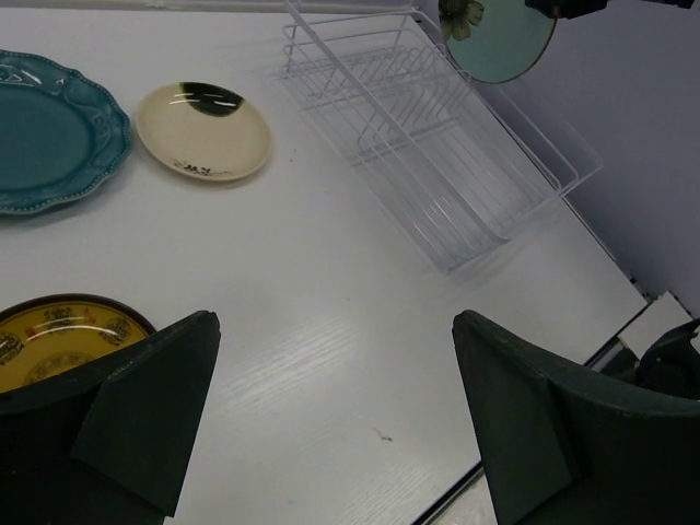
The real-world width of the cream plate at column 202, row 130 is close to 153 millimeters.
